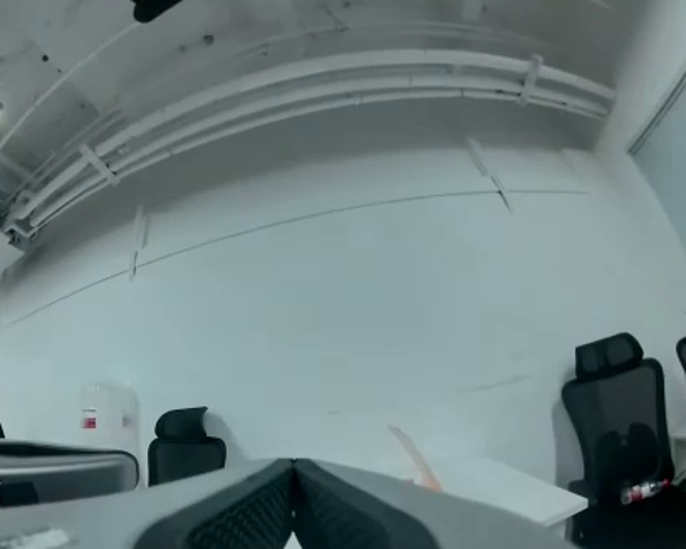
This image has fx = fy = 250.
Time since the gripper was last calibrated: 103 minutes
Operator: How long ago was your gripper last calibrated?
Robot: My gripper was last calibrated 103 minutes ago.
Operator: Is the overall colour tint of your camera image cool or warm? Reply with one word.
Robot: Cool
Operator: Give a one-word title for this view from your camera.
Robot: Office
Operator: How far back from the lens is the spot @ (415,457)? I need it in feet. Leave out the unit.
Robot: 2.9
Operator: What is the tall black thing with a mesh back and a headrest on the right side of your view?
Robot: It is an office chair.
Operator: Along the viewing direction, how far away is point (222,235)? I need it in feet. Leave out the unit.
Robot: 5.0
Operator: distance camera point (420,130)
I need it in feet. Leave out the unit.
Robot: 6.3
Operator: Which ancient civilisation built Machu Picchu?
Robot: The Inca
